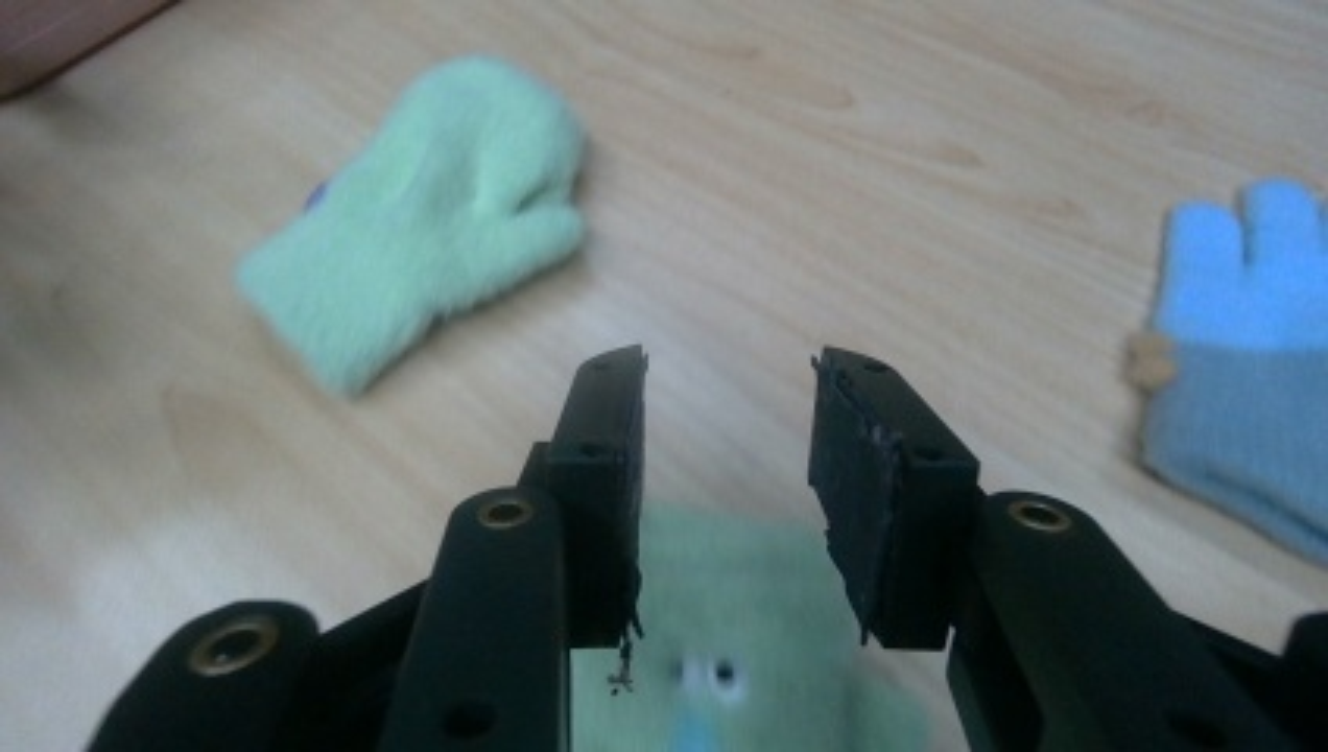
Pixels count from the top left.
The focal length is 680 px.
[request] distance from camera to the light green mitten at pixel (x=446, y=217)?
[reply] Approximately 0.201 meters.
